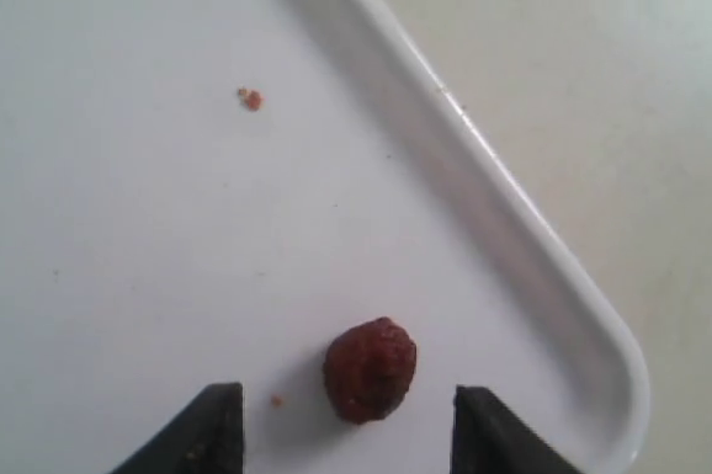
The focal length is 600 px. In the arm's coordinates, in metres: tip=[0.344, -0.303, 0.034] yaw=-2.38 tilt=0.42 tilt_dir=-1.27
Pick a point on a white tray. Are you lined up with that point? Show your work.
White tray: at (161, 240)
Spot straight below the gripper: (327, 395)
Error right in the image ≈ -0.042 m
Error up in the image ≈ 0.040 m
Image right, in the arm's axes = (cos(yaw), sin(yaw)) = (cos(-2.38), sin(-2.38)) = (-0.724, -0.690)
Image up, in the arm's axes = (-sin(yaw), cos(yaw)) = (0.690, -0.724)
Move = error right · image right + error up · image up = -0.042 · (-0.724, -0.690) + 0.040 · (0.690, -0.724) = (0.058, 0.000) m
Goal = tip + move = (0.344, -0.303) + (0.058, 0.000) = (0.402, -0.303) m
Length of the move = √(0.058² + 0.000²) = 0.058 m
Lined up (within 0.02 m)? 0.058 ≥ 0.02, so no
